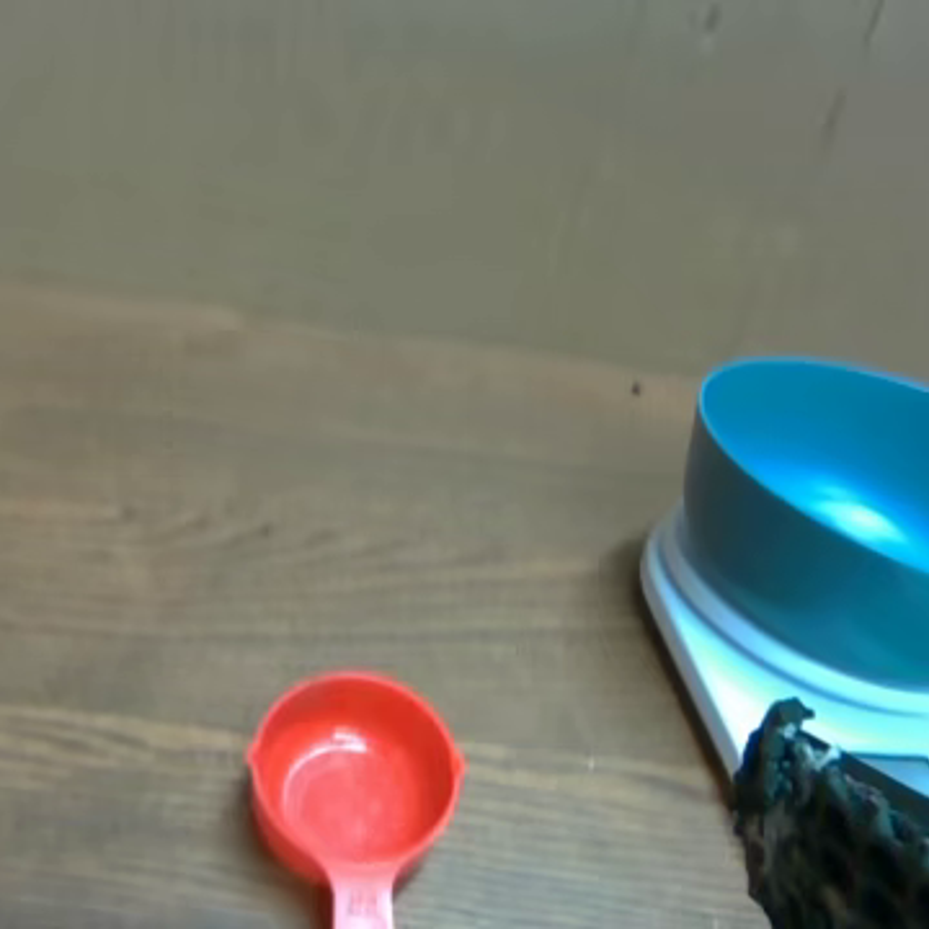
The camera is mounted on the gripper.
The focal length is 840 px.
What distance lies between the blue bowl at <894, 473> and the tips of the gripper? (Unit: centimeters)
39.3cm
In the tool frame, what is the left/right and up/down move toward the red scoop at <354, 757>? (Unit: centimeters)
right 0.1cm and down 14.1cm
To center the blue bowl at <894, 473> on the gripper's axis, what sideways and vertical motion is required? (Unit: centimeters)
right 25.5cm and down 10.4cm
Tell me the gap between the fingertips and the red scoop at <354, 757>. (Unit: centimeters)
19.9cm
